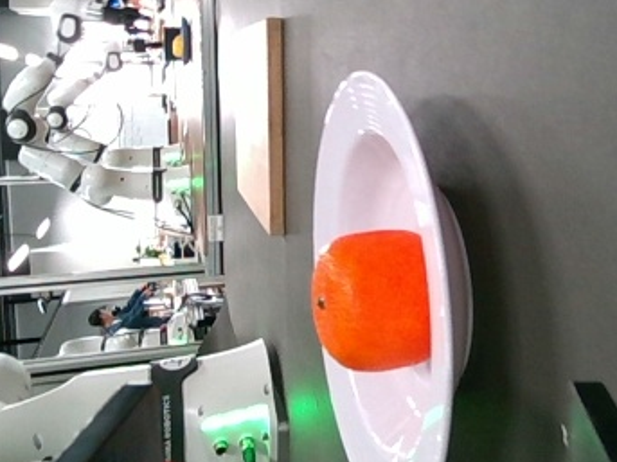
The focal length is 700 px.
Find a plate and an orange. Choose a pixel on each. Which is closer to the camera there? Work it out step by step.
Plate: pixel (373, 180), depth ≈ 39.0 cm
Orange: pixel (367, 288), depth ≈ 30.2 cm
Comparison: 30.2 < 39.0
Answer: orange
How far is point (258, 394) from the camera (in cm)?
81.6
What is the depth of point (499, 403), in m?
0.288
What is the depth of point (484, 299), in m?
0.299
